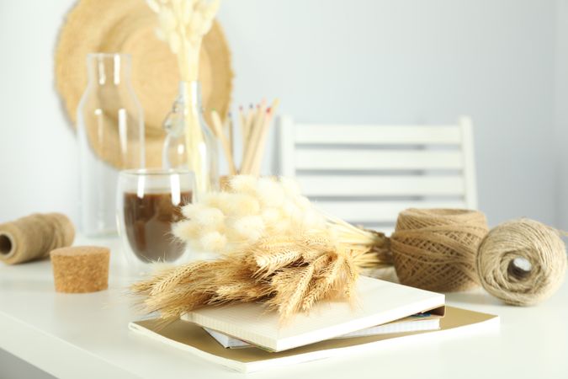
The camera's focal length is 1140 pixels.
[request] What's the z-distance of the dried flower bouquet near (263,251) from the camera in m?
[reply] 0.97 metres
[request] distance camera the glass cup of coffee near (151,214)
(in m)
[reply] 1.23 metres
[request] please estimate depth for the clear glass bottle near (107,139)
(in m)
[reply] 1.53 metres
[request] Out of the beige book cover near (298,354) and the twine spool near (437,248), which is closer in?
[reply] the beige book cover
[request] If I'm looking through this camera, how far away is pixel (50,125) in m?
[reply] 1.99 metres
